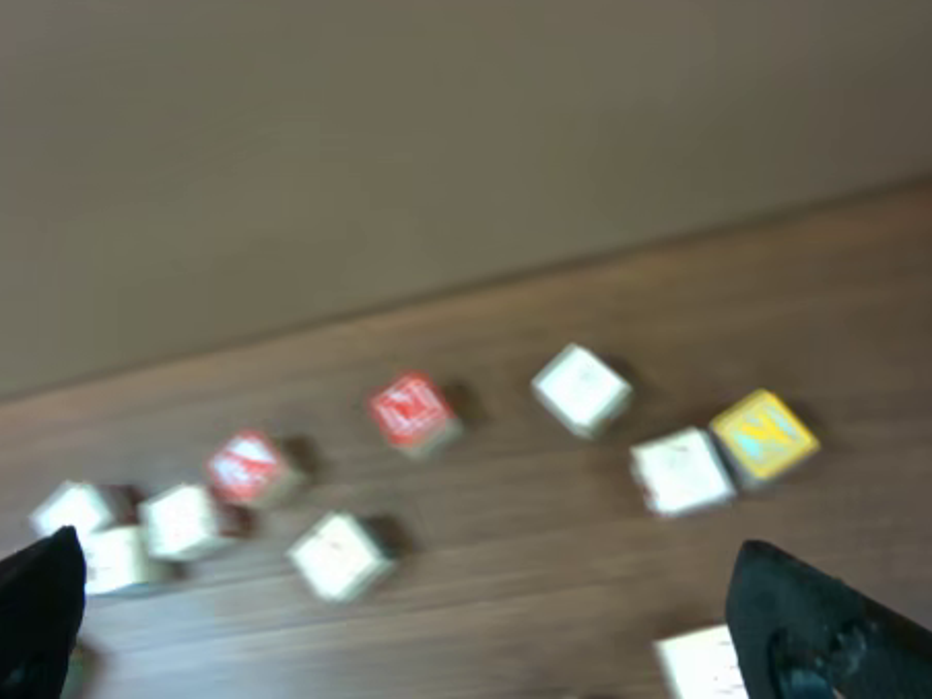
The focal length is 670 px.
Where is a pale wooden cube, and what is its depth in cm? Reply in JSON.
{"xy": [341, 561], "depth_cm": 31.8}
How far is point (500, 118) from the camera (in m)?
0.273
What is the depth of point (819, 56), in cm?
26.3
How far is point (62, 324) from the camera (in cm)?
37.6
